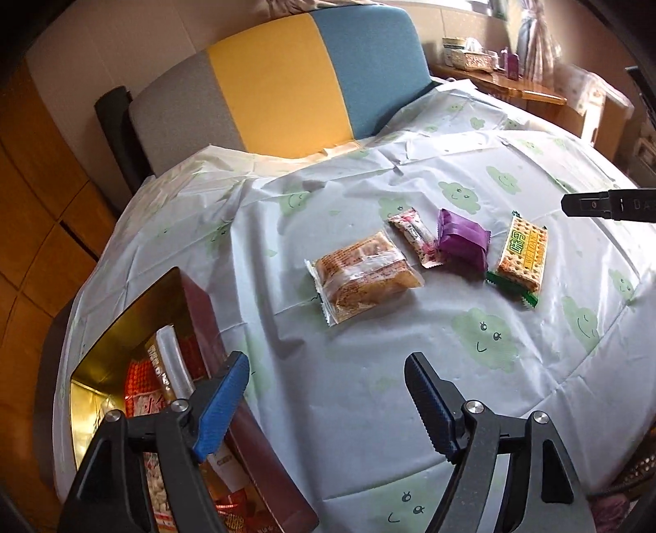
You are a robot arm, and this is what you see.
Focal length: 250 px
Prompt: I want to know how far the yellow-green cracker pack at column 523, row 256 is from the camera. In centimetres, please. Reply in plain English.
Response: From where the picture was taken, the yellow-green cracker pack at column 523, row 256 is about 18.8 cm away.

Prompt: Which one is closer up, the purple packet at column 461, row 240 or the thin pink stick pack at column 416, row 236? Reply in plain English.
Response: In the comparison between the purple packet at column 461, row 240 and the thin pink stick pack at column 416, row 236, the closer to the camera is the purple packet.

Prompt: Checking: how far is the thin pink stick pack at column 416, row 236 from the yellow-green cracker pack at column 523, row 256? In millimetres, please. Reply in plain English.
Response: From the thin pink stick pack at column 416, row 236 to the yellow-green cracker pack at column 523, row 256 it is 113 mm.

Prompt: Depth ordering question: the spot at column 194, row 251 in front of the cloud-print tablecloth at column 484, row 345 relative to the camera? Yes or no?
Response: no

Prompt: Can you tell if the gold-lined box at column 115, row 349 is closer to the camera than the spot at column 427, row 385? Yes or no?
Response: no

